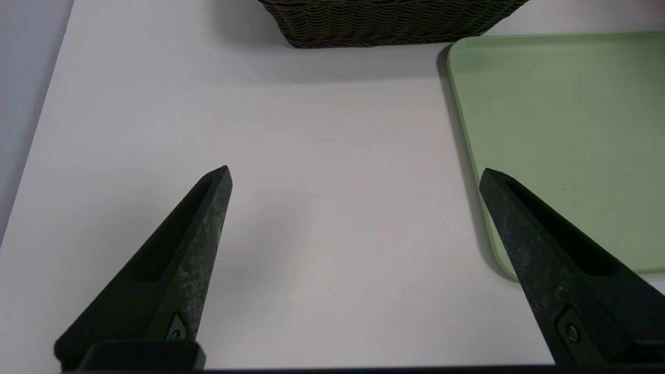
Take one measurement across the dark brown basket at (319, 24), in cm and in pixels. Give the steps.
True span ≈ 22.8 cm
Opposite edges: (278, 23), (494, 23)
Span in pixels = 494 - 278 = 216 px
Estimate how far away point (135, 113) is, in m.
0.34
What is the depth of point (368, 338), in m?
0.26
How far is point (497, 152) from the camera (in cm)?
32.8
